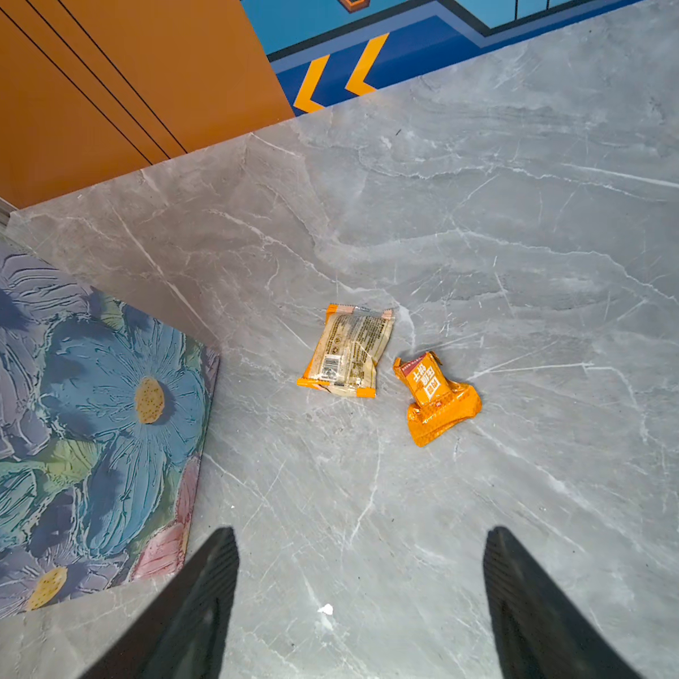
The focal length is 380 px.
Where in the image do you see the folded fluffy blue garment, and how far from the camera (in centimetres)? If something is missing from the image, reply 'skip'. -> skip
Find the flat orange-edged packet. Give the pixel, then the depth in centimetres. If something is missing from the image, reply 'skip'. -> (352, 349), 37.5 cm
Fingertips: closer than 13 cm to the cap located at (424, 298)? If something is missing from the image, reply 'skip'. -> skip
depth of the crumpled orange packet
Use centimetres. If something is missing from the image, reply 'skip'. -> 34.2 cm or so.
